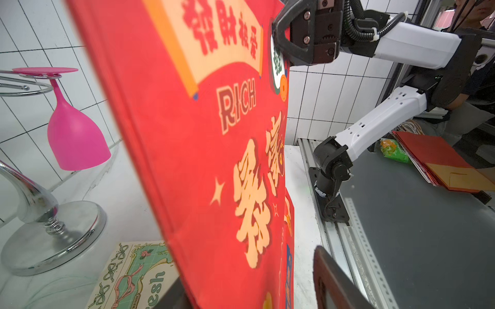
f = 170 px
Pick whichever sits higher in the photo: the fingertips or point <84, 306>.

The fingertips

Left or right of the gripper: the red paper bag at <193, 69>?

Left

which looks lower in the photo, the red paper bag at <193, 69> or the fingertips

The fingertips

